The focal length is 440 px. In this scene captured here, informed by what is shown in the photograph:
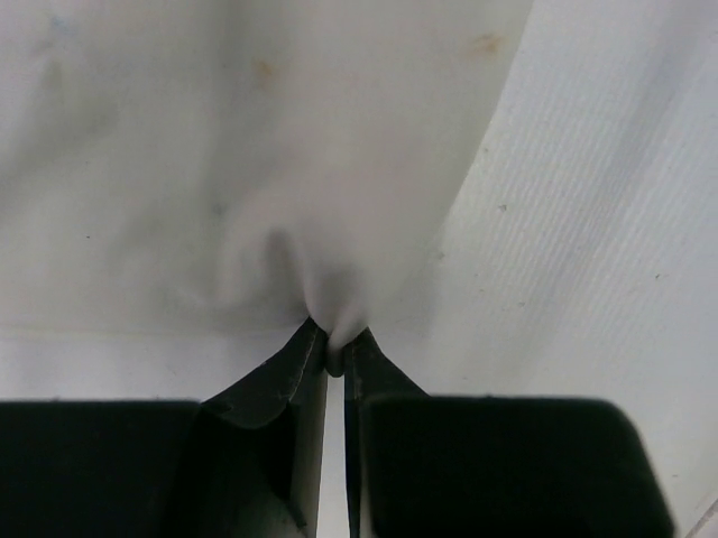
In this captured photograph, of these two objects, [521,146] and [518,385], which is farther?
[518,385]

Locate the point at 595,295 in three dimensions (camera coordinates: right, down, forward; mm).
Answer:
(90, 7, 162)

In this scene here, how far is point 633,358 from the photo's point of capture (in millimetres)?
181

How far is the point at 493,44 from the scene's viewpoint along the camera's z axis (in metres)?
0.12

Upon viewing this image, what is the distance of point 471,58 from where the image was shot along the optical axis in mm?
116

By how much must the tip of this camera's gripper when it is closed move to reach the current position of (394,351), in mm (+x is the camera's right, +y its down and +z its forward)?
(20, 10, 10)

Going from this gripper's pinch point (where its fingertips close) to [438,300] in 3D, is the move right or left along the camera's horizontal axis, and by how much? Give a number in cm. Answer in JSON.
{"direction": "right", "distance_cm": 3.4}

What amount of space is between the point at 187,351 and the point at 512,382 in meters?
0.12

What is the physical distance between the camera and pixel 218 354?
0.483 feet

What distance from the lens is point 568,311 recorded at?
163mm

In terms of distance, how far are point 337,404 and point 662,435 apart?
16.1cm

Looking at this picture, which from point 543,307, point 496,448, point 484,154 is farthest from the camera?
point 543,307

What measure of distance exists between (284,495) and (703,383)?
211 mm

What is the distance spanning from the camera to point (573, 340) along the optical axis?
0.560ft

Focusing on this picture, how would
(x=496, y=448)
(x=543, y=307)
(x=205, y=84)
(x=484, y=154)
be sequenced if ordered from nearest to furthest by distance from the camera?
(x=496, y=448) < (x=205, y=84) < (x=484, y=154) < (x=543, y=307)

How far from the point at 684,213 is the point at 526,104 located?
0.08m

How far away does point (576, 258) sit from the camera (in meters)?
0.15

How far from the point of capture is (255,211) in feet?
0.41

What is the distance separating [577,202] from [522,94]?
42mm

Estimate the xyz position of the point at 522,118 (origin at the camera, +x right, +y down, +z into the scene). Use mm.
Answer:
(49, -46, 128)

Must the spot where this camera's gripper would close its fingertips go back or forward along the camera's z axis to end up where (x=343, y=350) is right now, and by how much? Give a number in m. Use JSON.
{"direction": "back", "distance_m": 0.024}

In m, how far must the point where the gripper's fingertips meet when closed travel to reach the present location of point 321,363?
0.02

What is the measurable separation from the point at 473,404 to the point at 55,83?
4.77 inches

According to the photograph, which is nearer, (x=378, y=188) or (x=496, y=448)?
(x=496, y=448)

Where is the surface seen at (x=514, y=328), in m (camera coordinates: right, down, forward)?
(0.060, 0.020, 0.163)

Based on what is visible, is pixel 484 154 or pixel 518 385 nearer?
pixel 484 154

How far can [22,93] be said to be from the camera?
105mm
